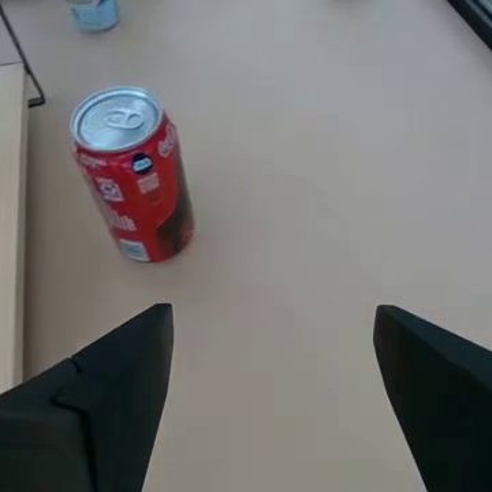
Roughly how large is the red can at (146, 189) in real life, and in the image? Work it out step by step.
True size ≈ 12.2 cm
Edges: (101, 92), (177, 254)
Size in the image = √((177 − 101)² + (254 − 92)²) = 179 px
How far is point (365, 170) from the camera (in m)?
0.389
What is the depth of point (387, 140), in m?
0.409
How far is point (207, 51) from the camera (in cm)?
49.8
